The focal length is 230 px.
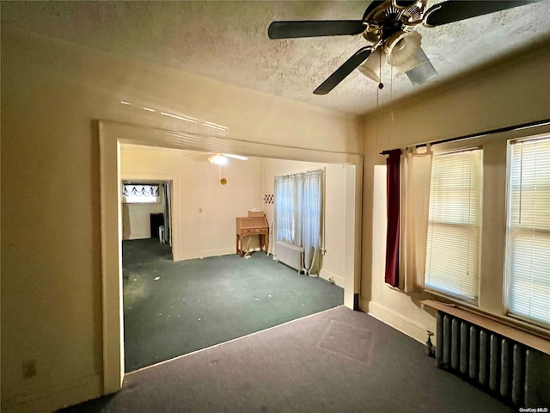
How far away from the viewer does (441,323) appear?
2.06 meters

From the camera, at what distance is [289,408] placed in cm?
168

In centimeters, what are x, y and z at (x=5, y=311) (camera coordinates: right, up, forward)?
(-177, -69, 152)

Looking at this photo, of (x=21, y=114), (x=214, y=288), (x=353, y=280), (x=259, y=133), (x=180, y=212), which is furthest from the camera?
(x=180, y=212)

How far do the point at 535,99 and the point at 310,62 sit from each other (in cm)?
166

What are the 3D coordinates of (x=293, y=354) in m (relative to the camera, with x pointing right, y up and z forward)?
(0.18, -1.43, 2.24)

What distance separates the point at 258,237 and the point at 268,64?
528 centimetres

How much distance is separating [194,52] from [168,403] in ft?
8.53

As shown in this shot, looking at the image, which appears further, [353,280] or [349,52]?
[353,280]

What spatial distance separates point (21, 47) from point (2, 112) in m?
0.44

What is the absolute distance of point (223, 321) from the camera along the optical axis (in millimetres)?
2871

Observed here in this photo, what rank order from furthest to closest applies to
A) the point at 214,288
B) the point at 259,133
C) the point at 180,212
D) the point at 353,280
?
the point at 180,212 → the point at 214,288 → the point at 353,280 → the point at 259,133

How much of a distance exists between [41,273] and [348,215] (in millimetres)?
3100

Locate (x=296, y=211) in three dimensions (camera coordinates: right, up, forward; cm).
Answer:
(48, -10, 506)

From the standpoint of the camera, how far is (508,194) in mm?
1840

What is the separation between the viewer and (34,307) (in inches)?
62.8

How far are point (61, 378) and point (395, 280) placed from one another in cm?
301

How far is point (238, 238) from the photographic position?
6.38 meters

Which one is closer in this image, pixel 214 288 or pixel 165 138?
pixel 165 138

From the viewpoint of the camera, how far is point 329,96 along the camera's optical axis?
245cm

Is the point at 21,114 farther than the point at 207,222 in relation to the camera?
No

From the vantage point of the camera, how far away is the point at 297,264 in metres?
4.76

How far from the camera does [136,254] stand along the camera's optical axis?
6.37 meters
